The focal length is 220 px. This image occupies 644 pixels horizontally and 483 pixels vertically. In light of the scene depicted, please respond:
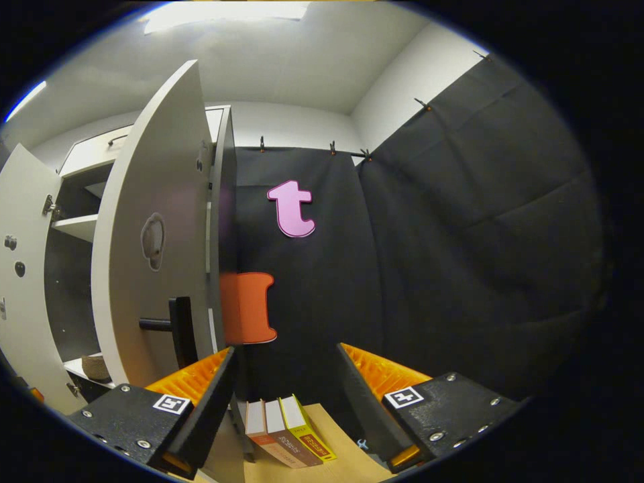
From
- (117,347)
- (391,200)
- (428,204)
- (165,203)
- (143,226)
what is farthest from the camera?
(391,200)

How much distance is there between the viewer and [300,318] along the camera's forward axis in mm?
730

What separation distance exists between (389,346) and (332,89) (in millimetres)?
2312

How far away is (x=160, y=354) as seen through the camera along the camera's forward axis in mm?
107

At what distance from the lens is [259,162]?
0.919 metres

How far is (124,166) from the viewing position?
0.085 m

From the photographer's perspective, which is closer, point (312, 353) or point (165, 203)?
point (165, 203)

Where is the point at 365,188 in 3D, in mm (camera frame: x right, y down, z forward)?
(221, -287, 995)

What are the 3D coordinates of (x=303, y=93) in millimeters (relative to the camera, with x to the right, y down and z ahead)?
(-85, -1651, 1616)

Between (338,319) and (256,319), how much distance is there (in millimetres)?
303

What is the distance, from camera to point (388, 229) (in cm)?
86.9

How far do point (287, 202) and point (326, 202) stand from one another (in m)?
0.168

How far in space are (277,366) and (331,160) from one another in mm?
1068

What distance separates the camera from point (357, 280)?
805mm

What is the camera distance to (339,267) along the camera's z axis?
815mm

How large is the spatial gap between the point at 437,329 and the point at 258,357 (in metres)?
0.644

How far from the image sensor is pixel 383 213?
90.0cm

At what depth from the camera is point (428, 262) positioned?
67.7 centimetres

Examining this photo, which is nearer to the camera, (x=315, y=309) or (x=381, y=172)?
(x=315, y=309)

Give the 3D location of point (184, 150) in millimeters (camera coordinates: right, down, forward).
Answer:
(-162, -131, 200)

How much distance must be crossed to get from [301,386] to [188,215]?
78.8 cm

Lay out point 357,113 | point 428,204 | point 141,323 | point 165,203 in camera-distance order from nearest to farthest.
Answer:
point 141,323 → point 165,203 → point 428,204 → point 357,113

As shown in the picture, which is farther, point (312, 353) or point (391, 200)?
point (391, 200)
